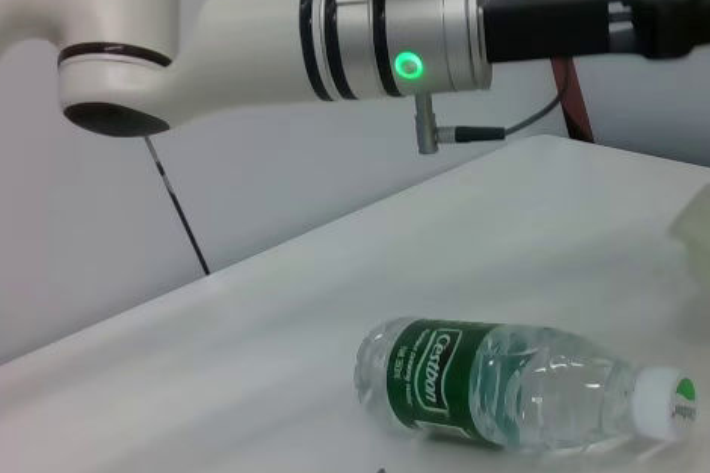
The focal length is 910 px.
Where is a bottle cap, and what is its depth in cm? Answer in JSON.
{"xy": [665, 393], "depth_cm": 38.8}
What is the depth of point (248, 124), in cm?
83.3
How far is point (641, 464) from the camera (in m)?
0.417
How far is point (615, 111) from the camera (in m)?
0.883
